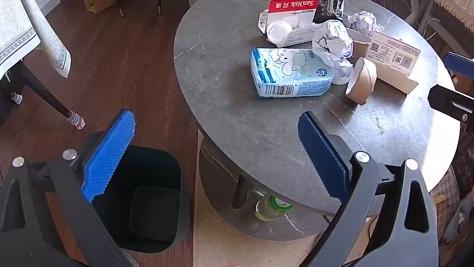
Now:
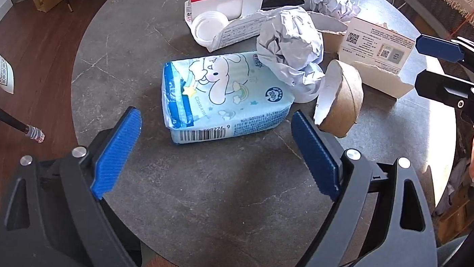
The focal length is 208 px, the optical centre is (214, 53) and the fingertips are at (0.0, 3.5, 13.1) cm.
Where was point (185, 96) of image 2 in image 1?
[267, 68]
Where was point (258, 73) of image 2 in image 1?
[311, 61]
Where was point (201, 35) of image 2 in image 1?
[273, 36]
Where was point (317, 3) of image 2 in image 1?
[352, 23]
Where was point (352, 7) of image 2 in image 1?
[377, 27]
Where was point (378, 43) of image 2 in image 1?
[392, 51]
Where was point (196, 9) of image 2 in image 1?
[271, 18]
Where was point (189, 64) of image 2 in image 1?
[269, 51]
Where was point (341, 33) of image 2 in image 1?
[366, 43]
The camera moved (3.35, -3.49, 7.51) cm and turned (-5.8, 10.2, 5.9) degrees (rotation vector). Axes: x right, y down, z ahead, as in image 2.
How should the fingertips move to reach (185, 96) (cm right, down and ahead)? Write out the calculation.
Match in image 1: (267, 68)
Lens distortion: small
Without the rotation = (267, 68) rotated by (5.8, -10.2, -5.9) degrees = (229, 43)
Shift in y = 43 − 96 = -53 px
Pixels from centre = 43 − 53 = -10 px
Depth = (focal length × move down − pixels from centre × move ahead) / shift = (208 × (-3.49) − (-10) × 7.51) / (-53) = (-725.92 − (-75.1)) / (-53) = -650.82 / (-53) = 12.3 cm
Right of the camera = (x − centre x) × depth / focal length = (185 − 214) × 12.3 / 208 = -1.7 cm
Down from the camera = (y − centre y) × depth / focal length = (96 − 53) × 12.3 / 208 = 2.5 cm
From the fingertips = (right, down, depth) − fingertips = (-1.7, 2.5, 12.3) − (0.0, 3.5, 13.1) = (-1.7, -1.0, -0.8) cm
Between the fingers? maybe
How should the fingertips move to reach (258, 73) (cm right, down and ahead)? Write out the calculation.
Match in image 1: (311, 61)
Lens distortion: small
Without the rotation = (311, 61) rotated by (5.8, -10.2, -5.9) degrees = (268, 32)
Shift in y = 32 − 73 = -41 px
Pixels from centre = 32 − 53 = -21 px
Depth = (focal length × move down − pixels from centre × move ahead) / shift = (208 × (-3.49) − (-21) × 7.51) / (-41) = (-725.92 − (-157.71)) / (-41) = -568.21 / (-41) = 13.9 cm
Right of the camera = (x − centre x) × depth / focal length = (258 − 214) × 13.9 / 208 = 2.9 cm
Down from the camera = (y − centre y) × depth / focal length = (73 − 53) × 13.9 / 208 = 1.3 cm
From the fingertips = (right, down, depth) − fingertips = (2.9, 1.3, 13.9) − (0.0, 3.5, 13.1) = (2.9, -2.2, 0.8) cm
Between the fingers? no
